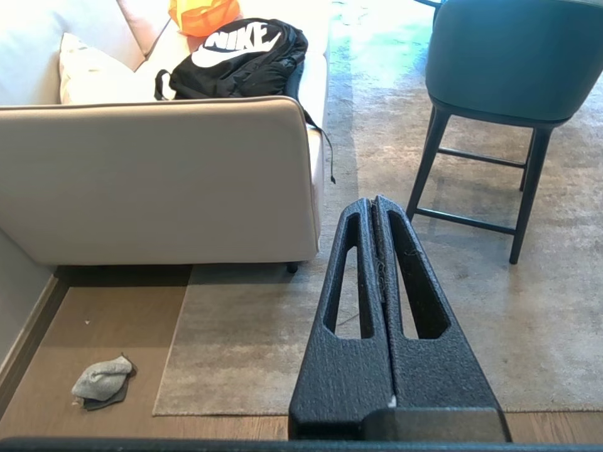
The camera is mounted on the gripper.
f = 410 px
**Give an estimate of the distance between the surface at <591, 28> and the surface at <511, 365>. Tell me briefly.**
83 centimetres or so.

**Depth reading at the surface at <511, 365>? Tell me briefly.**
Maybe 105 centimetres.

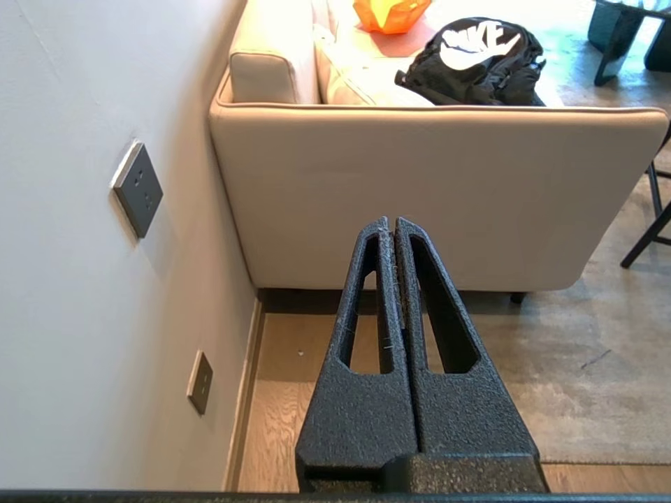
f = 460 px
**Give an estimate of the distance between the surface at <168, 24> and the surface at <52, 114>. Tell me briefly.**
32 centimetres or so.

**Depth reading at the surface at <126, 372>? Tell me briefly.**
Maybe 53 centimetres.

